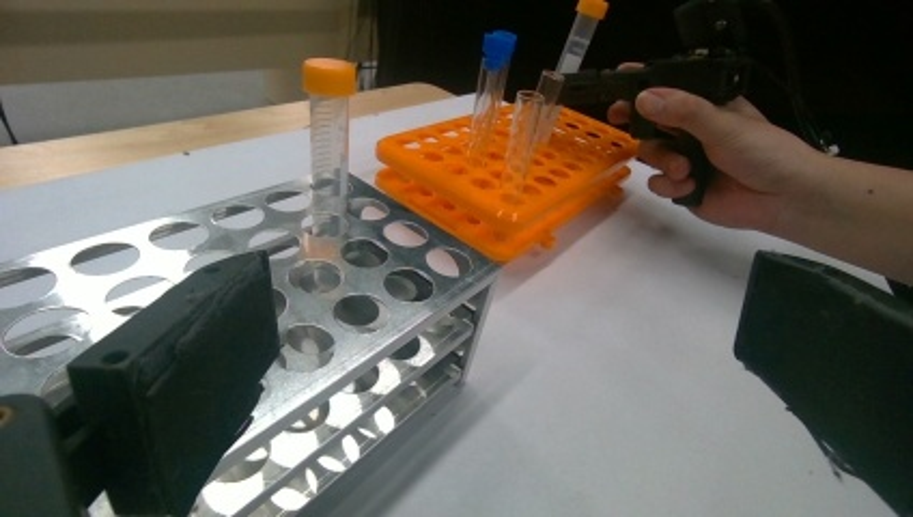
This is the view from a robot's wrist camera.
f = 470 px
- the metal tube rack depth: 16.3 cm
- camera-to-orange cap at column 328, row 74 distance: 18.0 cm
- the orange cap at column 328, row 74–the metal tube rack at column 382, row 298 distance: 9.0 cm
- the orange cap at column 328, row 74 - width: 2.0 cm
